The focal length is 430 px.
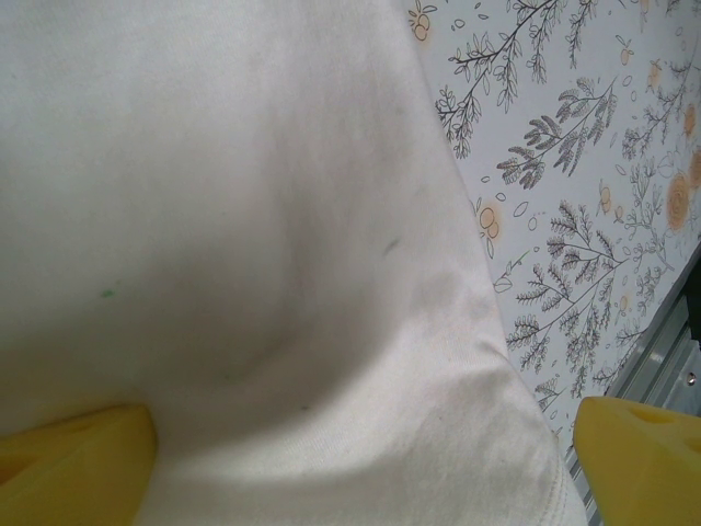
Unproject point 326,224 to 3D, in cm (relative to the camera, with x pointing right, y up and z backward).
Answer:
(-0.8, 1.1, -12.1)

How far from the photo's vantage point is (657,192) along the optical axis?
0.869ft

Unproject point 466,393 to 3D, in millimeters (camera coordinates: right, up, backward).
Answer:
(38, -44, -143)

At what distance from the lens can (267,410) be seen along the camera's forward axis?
112 mm

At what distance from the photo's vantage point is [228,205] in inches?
4.06

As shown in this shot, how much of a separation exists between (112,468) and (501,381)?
0.119m

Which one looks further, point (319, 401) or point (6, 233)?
point (319, 401)

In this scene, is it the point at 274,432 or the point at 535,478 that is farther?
the point at 535,478

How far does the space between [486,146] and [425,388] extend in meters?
0.093

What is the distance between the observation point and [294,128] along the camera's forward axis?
11.4 centimetres

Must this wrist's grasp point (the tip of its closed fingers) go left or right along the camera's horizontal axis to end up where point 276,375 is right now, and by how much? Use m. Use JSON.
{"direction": "left", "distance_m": 0.023}

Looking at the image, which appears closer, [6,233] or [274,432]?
[6,233]

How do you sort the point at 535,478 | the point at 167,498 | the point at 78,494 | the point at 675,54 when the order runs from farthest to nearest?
the point at 675,54
the point at 535,478
the point at 167,498
the point at 78,494

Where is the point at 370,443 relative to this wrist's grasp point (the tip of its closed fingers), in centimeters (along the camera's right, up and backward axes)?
(0.3, -1.9, -3.3)

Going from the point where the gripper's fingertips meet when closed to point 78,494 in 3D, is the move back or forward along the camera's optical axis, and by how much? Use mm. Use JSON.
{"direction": "back", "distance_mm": 23}

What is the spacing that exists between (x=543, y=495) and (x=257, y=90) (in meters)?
0.161

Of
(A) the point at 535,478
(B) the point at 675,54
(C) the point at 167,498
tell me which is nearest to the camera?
(C) the point at 167,498

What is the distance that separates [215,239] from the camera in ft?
0.334

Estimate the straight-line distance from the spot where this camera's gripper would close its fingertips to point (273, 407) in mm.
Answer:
31

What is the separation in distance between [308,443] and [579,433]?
68 millimetres

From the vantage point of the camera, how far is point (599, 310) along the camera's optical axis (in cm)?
23.1

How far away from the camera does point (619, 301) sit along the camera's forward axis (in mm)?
246

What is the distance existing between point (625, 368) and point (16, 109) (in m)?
0.307

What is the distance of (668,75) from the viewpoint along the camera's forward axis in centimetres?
25.8

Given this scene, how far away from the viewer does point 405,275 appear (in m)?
0.135

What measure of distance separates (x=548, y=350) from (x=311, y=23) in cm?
17.3

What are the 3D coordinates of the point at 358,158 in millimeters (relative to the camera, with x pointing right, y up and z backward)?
(1, 31, -125)
